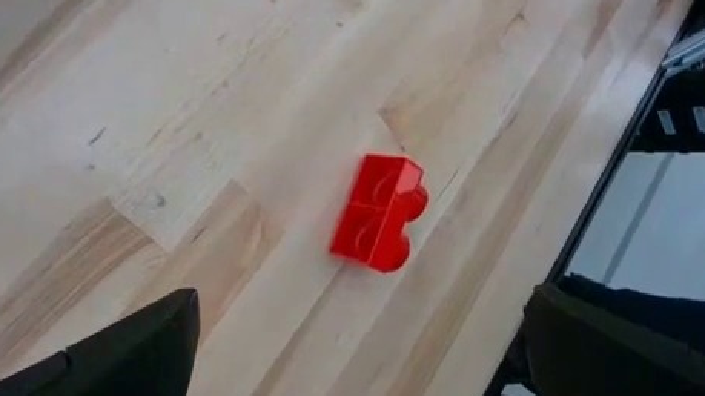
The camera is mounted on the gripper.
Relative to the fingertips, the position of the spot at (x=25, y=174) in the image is higher.
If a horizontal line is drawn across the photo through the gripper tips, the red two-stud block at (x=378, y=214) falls above it.
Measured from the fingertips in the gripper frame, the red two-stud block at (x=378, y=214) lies 1.0 inches to the right, 1.4 inches down and 6.4 inches forward.
